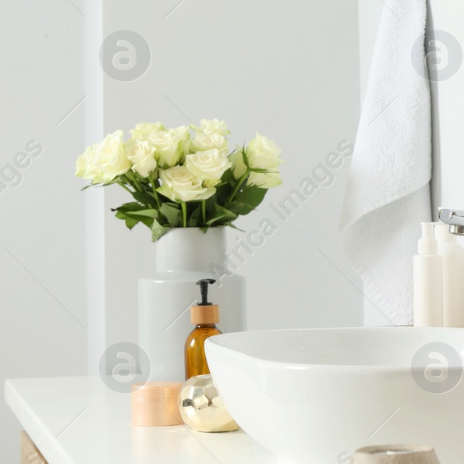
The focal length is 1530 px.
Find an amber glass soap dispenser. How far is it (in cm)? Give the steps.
Location: (200, 331)
Edges: (192, 377), (210, 279)
Apparent size = √((210 − 192)² + (377 − 279)²) = 100 px
Physical size ≈ 11.3 cm
Distance from the camera = focal length × physical size / apparent size = 1530 × 11.3 / 100 = 172.9 cm
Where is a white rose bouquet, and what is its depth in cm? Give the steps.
Location: (182, 175)
Edges: (77, 172), (279, 177)
Apparent size = √((279 − 77)² + (177 − 172)²) = 202 px
Physical size ≈ 24.4 cm
Distance from the camera = focal length × physical size / apparent size = 1530 × 24.4 / 202 = 184.8 cm
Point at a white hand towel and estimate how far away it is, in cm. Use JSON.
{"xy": [391, 146], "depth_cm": 194.8}
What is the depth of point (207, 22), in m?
2.242
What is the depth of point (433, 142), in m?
1.975
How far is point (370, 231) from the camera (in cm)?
199.8
